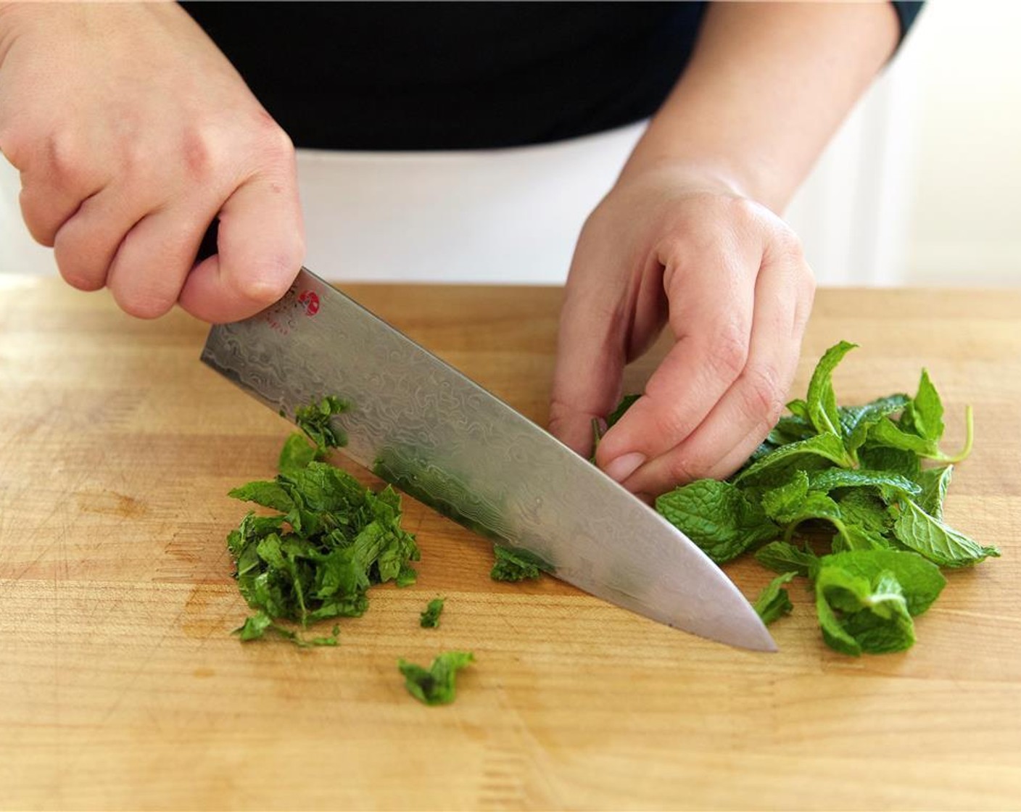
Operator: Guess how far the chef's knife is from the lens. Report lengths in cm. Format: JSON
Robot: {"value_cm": 56.1}
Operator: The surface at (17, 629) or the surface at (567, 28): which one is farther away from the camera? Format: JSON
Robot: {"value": "surface at (567, 28)"}
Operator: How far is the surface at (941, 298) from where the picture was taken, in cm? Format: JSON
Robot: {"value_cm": 72.1}
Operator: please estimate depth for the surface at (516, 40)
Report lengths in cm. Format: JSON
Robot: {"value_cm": 73.6}
